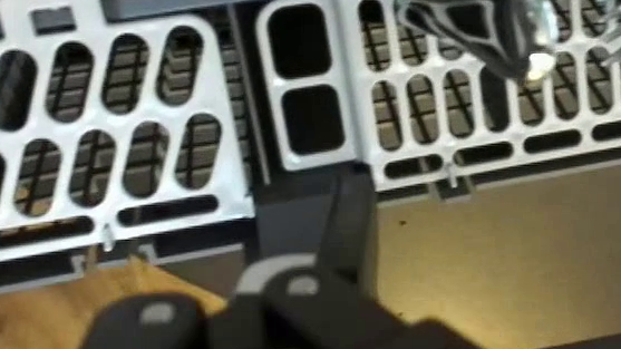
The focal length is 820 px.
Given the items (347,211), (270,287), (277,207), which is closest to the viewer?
(270,287)

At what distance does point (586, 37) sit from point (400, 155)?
73 millimetres

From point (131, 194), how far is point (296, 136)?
54mm

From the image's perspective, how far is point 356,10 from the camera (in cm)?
25.6

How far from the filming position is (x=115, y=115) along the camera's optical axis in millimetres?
263

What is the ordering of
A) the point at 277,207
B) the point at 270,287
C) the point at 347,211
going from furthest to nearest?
the point at 277,207
the point at 347,211
the point at 270,287

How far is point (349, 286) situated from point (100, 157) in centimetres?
17.3

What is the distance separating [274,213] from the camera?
26.9 centimetres

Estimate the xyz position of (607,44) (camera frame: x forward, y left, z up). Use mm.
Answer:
(258, -98, 43)

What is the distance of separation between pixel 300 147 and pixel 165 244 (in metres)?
0.053

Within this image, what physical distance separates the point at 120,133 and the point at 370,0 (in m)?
0.087

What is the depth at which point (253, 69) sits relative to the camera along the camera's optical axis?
0.270m

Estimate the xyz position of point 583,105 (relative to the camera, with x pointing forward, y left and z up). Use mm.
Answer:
(263, -91, 23)

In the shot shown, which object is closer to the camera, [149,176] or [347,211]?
[347,211]

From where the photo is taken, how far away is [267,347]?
0.114 meters

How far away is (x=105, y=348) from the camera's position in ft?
0.356

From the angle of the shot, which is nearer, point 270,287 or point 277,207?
point 270,287

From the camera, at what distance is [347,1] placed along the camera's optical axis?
25.6 cm

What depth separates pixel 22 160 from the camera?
27.0 cm

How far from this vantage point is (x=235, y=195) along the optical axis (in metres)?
0.272

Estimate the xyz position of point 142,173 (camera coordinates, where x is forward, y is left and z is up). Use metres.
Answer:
(0.273, 0.052, 0.001)
